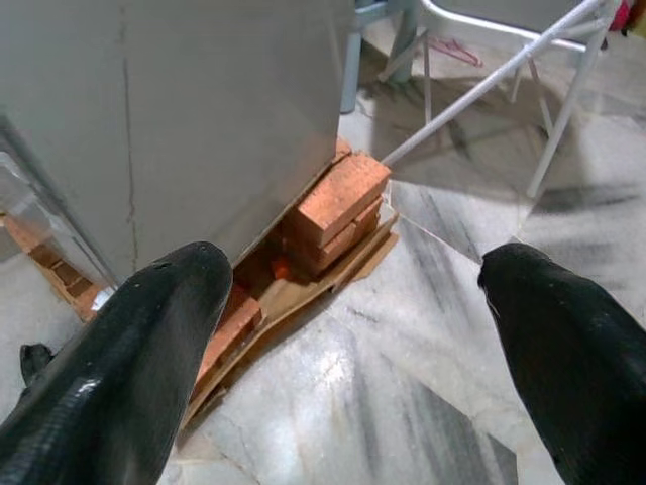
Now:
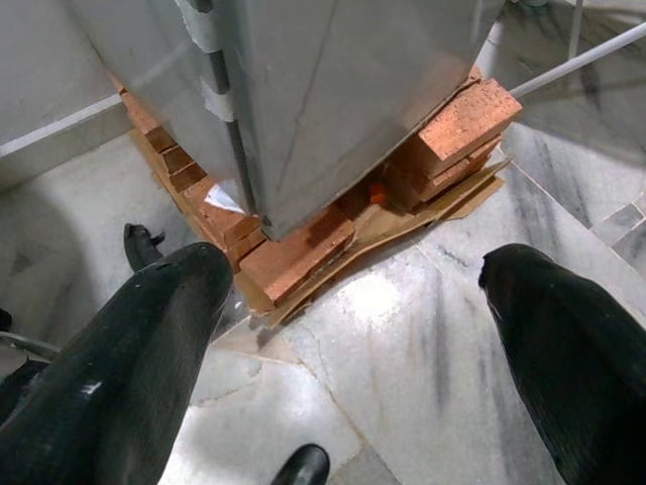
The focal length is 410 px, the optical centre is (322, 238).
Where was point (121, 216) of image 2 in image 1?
[17, 338]
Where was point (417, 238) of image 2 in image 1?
[326, 304]
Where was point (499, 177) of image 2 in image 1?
[393, 232]
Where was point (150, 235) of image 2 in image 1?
[51, 352]
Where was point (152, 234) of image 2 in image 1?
[53, 351]
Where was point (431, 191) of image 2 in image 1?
[326, 258]
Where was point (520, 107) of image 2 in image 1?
[388, 171]
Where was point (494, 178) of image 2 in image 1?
[389, 234]
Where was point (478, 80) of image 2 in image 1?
[349, 153]
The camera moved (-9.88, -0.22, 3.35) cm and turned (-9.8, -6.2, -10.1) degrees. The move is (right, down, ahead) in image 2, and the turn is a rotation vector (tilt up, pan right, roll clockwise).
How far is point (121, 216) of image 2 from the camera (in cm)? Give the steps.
In image 1: (17, 338)
Lens distortion: small
With the camera's turn undone = (17, 338) rotated by (9.8, 6.2, 10.1) degrees = (79, 216)
Shift in x = 79 - 121 = -42 px
Pixels from centre = 79 - 322 = -243 px
Depth = (focal length · move right - pixels from centre · move ahead) / shift = (410 · (-9.88) - (-243) · 3.35) / (-42) = (-4050.8 - (-814.05)) / (-42) = -3236.75 / (-42) = 77.1 cm
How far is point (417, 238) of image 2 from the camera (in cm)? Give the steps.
In image 1: (326, 304)
Lens distortion: small
With the camera's turn undone = (326, 304) rotated by (9.8, 6.2, 10.1) degrees = (365, 237)
Shift in x = 365 - 417 = -52 px
Pixels from centre = 365 - 322 = 43 px
Depth = (focal length · move right - pixels from centre · move ahead) / shift = (410 · (-9.88) - 43 · 3.35) / (-52) = (-4050.8 - 144.05) / (-52) = -4194.85 / (-52) = 80.7 cm
